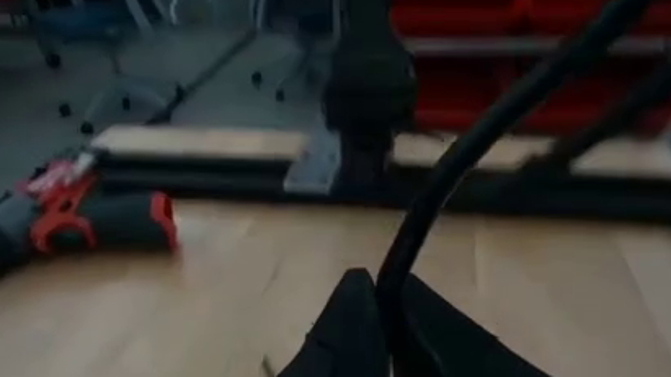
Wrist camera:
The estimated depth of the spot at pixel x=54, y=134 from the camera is 285.1cm.
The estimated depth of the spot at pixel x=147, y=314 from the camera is 42.7cm.
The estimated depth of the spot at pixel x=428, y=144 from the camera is 66.1cm.
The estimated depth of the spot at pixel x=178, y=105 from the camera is 312.1cm.
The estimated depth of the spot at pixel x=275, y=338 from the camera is 39.6cm.
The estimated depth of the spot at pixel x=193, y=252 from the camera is 50.0cm.
